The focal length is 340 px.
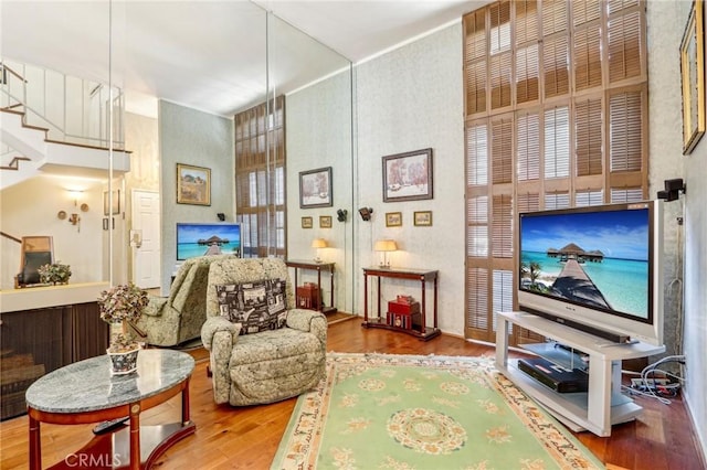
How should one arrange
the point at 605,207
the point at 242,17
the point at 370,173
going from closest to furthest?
the point at 605,207
the point at 242,17
the point at 370,173

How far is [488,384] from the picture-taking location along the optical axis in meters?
2.76

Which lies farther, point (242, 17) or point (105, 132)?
point (242, 17)

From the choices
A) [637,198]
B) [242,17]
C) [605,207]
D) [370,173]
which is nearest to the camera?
[605,207]

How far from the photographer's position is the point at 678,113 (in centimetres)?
273

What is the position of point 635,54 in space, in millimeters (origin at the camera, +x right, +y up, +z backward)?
(2407, 1540, -2887)

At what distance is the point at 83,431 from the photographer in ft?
7.09

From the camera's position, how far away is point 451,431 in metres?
2.10

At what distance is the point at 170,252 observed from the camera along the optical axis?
11.4ft

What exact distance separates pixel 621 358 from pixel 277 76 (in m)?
4.40

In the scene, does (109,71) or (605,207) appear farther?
(109,71)

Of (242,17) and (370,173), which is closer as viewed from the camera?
(242,17)

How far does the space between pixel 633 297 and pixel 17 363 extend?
13.9 ft

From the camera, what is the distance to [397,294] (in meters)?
4.65

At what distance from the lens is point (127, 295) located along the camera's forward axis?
190 centimetres

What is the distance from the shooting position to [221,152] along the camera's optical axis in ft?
12.9

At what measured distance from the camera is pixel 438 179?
4.20 m

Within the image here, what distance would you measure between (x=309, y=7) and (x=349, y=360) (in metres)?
3.89

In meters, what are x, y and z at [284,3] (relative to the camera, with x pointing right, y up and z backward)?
(-0.78, 2.61, -3.82)

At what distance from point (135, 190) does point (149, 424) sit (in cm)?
207

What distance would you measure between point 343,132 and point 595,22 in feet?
10.2

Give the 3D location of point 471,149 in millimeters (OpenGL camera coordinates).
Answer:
(1353, 984, -3893)

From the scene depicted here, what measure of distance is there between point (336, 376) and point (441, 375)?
2.99 ft
